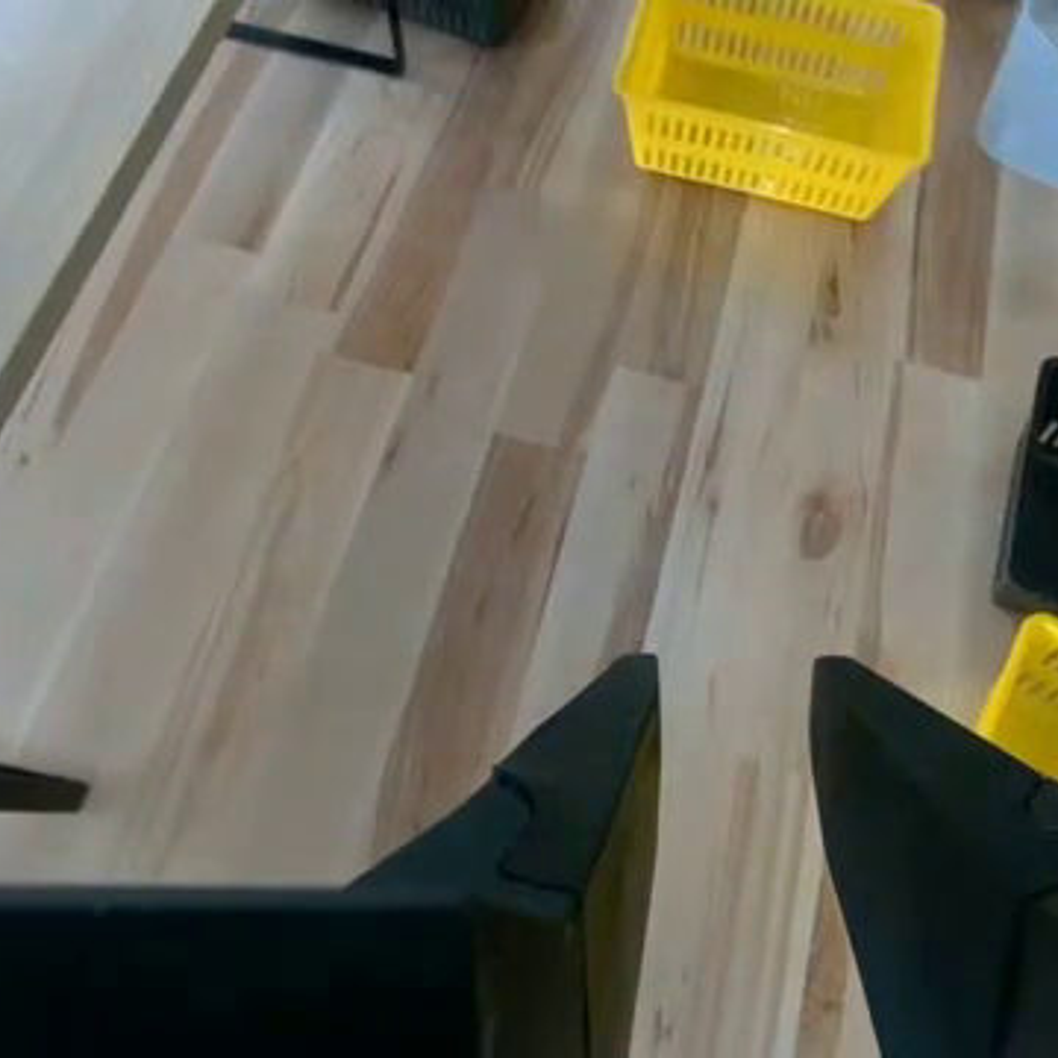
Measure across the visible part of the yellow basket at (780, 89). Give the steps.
Actual size: about 15.0 cm
Edges: (627, 110), (933, 110)
Size in the image = 933 - 627 = 306 px
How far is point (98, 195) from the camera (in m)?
0.287
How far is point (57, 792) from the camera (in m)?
0.345
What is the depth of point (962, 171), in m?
0.523
